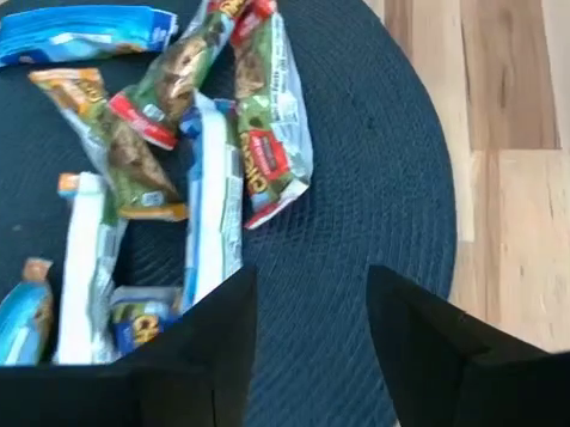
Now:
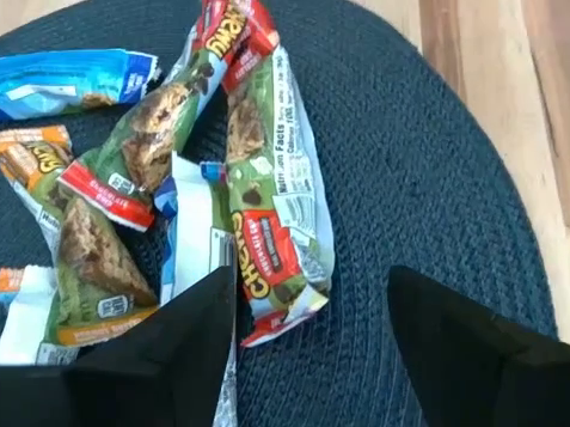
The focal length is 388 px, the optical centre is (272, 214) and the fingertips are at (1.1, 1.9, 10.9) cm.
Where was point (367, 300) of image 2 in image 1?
[334, 197]
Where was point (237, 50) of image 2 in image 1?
[242, 13]
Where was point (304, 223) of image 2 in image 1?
[292, 141]
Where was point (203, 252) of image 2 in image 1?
[220, 160]
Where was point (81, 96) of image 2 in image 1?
[116, 44]
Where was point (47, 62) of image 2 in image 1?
[84, 14]
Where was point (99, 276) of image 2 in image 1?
[143, 177]
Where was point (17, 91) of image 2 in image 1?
[59, 37]
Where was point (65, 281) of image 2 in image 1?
[118, 179]
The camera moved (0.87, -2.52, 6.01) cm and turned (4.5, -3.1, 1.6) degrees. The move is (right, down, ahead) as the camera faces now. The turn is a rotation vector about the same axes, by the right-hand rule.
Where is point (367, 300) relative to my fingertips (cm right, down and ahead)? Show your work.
In image 1: (334, 197)
Lens distortion: small
With the camera's turn undone = (334, 197) rotated by (-4.5, 3.1, -1.6) degrees = (356, 225)
Parallax in y = 225 - 300 = -75 px
Pixels from centre = 225 - 214 = 11 px
Depth = (focal length * move down - pixels from centre * move ahead) / parallax = (388 * (-2.52) - 11 * 6.01) / (-75) = (-977.76 - 66.11) / (-75) = -1043.87 / (-75) = 13.9 cm
Right of the camera = (x - centre x) * depth / focal length = (367 - 272) * 13.9 / 388 = 3.4 cm
Down from the camera = (y - centre y) * depth / focal length = (300 - 214) * 13.9 / 388 = 3.1 cm
From the fingertips = (right, down, depth) - fingertips = (3.4, 3.1, 13.9) - (1.1, 1.9, 10.9) = (2.3, 1.2, 3.0) cm
Would the fingertips close on that exact spot? no
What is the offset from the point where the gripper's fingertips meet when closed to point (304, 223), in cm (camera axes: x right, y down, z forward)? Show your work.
In image 1: (292, 141)
Lens distortion: small
With the camera's turn undone = (292, 141) rotated by (-4.5, 3.1, -1.6) degrees = (311, 171)
Parallax in y = 171 - 223 = -52 px
Pixels from centre = 171 - 214 = -43 px
Depth = (focal length * move down - pixels from centre * move ahead) / parallax = (388 * (-2.52) - (-43) * 6.01) / (-52) = (-977.76 - (-258.43)) / (-52) = -719.33 / (-52) = 13.8 cm
Right of the camera = (x - centre x) * depth / focal length = (304 - 272) * 13.8 / 388 = 1.1 cm
Down from the camera = (y - centre y) * depth / focal length = (223 - 214) * 13.8 / 388 = 0.3 cm
From the fingertips = (right, down, depth) - fingertips = (1.1, 0.3, 13.8) - (1.1, 1.9, 10.9) = (0.0, -1.6, 2.9) cm
Would the fingertips close on that exact spot? no
